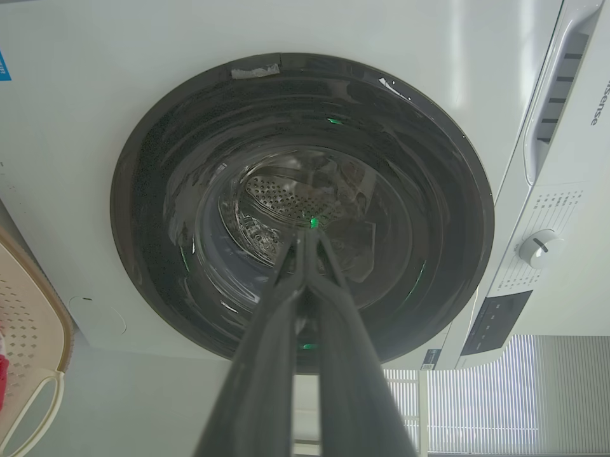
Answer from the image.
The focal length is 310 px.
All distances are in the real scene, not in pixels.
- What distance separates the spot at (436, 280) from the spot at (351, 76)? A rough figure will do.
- about 12 inches
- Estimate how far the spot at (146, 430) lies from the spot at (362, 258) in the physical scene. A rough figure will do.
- about 34 inches
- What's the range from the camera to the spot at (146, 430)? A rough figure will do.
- about 36 inches
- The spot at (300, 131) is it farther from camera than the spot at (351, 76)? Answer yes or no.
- yes
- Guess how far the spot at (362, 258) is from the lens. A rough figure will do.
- about 19 inches
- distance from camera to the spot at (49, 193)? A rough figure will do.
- about 18 inches
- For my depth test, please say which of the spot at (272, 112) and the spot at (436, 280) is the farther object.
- the spot at (436, 280)
